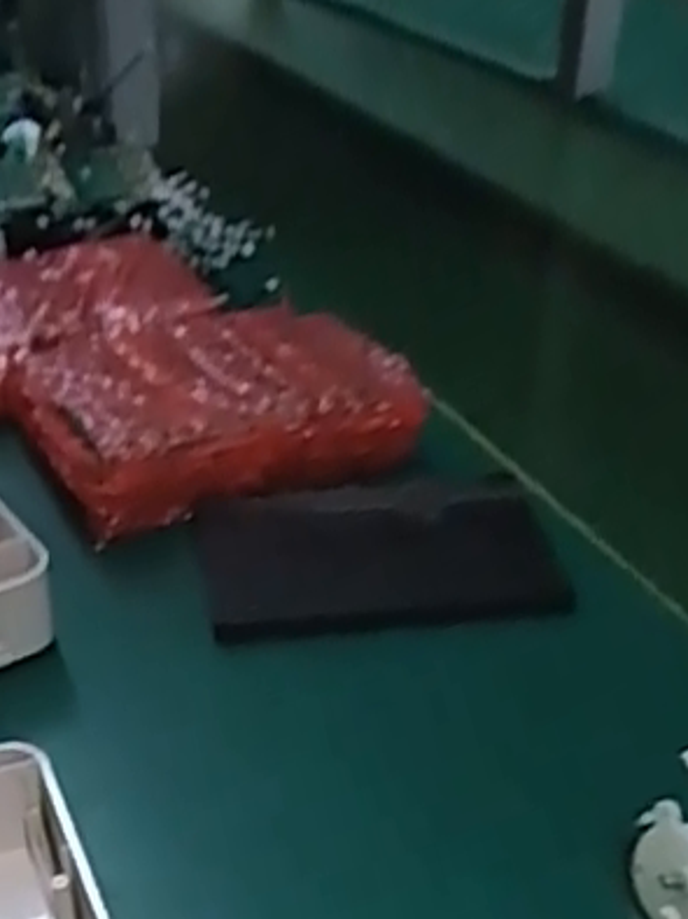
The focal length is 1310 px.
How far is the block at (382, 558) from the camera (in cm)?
57.1
